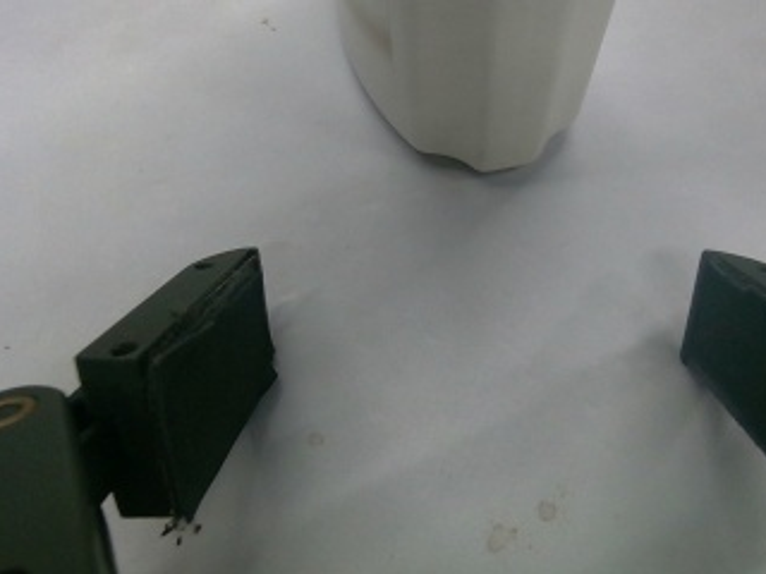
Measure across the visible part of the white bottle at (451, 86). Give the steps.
Physical span ≈ 5.2 cm
Edge pixels: (365, 86), (585, 86)
Span in the image = 585 - 365 = 220 px
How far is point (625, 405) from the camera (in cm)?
10.2
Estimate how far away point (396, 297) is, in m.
0.110
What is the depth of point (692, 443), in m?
0.099
